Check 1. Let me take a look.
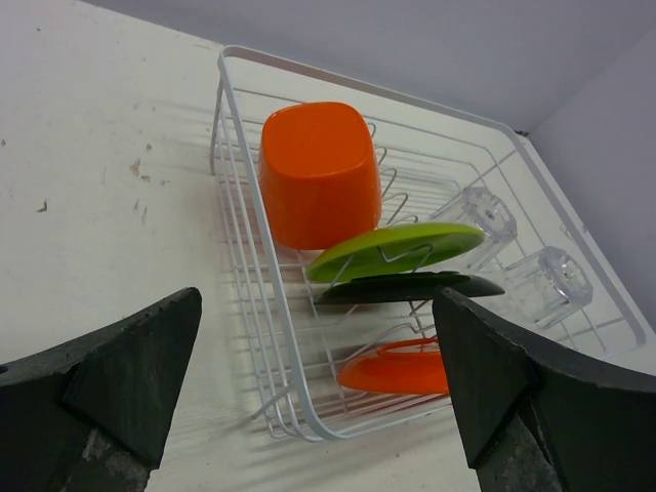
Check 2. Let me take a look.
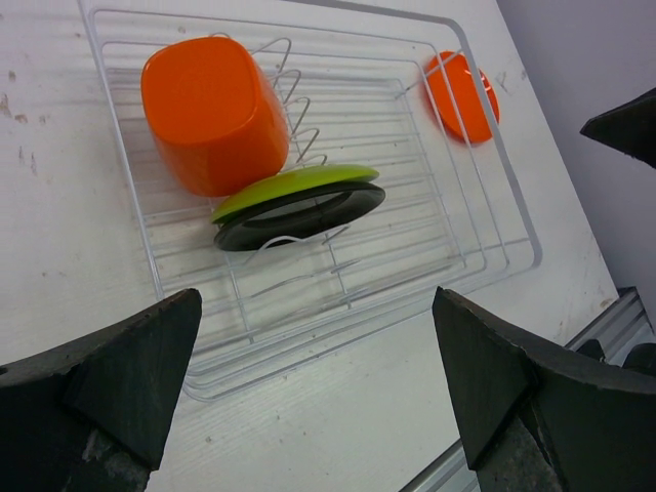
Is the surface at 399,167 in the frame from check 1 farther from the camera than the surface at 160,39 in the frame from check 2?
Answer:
Yep.
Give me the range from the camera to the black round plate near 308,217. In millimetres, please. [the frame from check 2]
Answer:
332 mm.
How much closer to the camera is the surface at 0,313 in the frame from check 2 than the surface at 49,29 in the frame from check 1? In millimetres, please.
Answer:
92 mm.
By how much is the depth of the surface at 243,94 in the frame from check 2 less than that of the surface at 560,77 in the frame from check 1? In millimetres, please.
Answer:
472 mm.
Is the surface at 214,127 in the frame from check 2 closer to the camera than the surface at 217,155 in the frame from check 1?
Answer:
Yep.
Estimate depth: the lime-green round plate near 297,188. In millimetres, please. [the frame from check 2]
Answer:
301 mm.
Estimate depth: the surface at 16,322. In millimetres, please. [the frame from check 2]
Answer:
303 mm.
